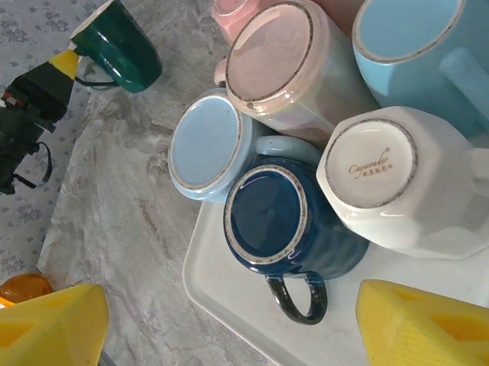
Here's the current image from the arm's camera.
Q1. How much more forward travel do the fingers need to be level with the light blue mug seen at (205, 148)? Use a full sentence.
A1. The fingertips would come level with the light blue mug seen at (205, 148) after a forward move of 20.9 cm.

Q2. Check whether the end effector's approach axis comes within 5 cm of the navy mug seen at (271, 217). Reply YES or NO.
A2. NO

Q3. How far ahead of the fingertips is the white tray seen at (236, 296), measured along the gripper's pointing direction? Use a full sentence.
A3. In the gripper's forward direction, the gap from the tips to the white tray seen at (236, 296) measures 18.6 cm.

Q4. Whether the white mug seen at (384, 174) is to the gripper's right. Reply YES or NO.
A4. YES

Q5. Given the gripper's current pointing direction, how far ahead of the fingertips is the white mug seen at (384, 174)? Use a full sentence.
A5. In the pointing direction, the distance still to close between the jaws and the white mug seen at (384, 174) is 7.7 cm.

Q6. How far to the side of the end effector does the light blue mug seen at (205, 148) lie? Use a full sentence.
A6. Measured sideways from the fingers, the position of the light blue mug seen at (205, 148) is 2.0 cm left.

